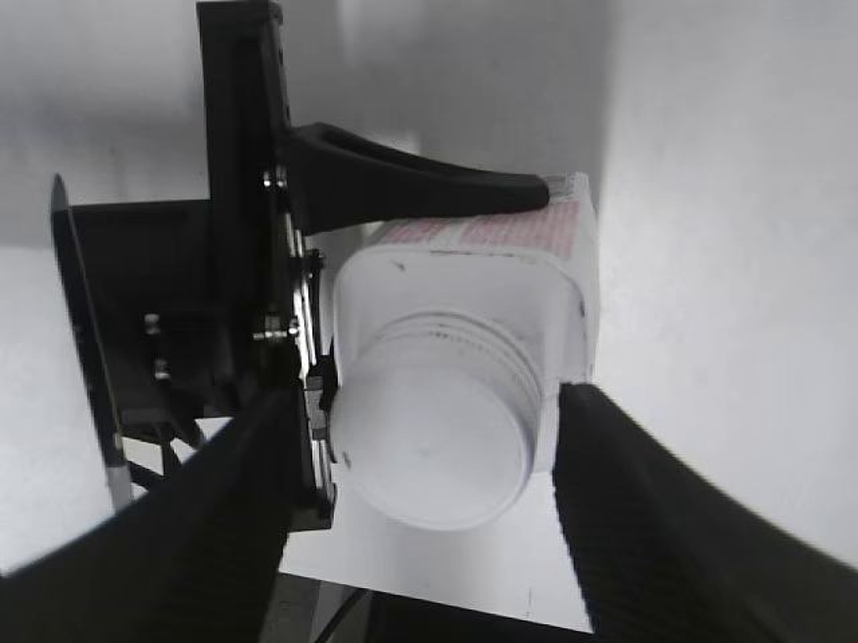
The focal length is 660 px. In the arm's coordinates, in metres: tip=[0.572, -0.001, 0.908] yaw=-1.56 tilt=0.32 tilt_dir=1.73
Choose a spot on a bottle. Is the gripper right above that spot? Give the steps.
Bottle: pixel (465, 318)
Spot straight below the gripper: (429, 426)
Error right in the picture ~ 0.001 m
Error up in the picture ~ 0.012 m
Picture right, in the arm's axes = (cos(yaw), sin(yaw)) = (cos(-1.56), sin(-1.56)) = (0.011, -1.000)
Picture up, in the arm's axes = (-sin(yaw), cos(yaw)) = (1.000, 0.011)
Move = error right * picture right + error up * picture up = 0.001 * (0.011, -1.000) + 0.012 * (1.000, 0.011) = (0.012, -0.001) m
New position = tip + move = (0.572, -0.001) + (0.012, -0.001) = (0.584, -0.002) m
Length of the move = sqrt(0.012**2 + (-0.001)**2) = 0.012 m
Lined up (within 0.02 m)? 0.012 < 0.02, so yes
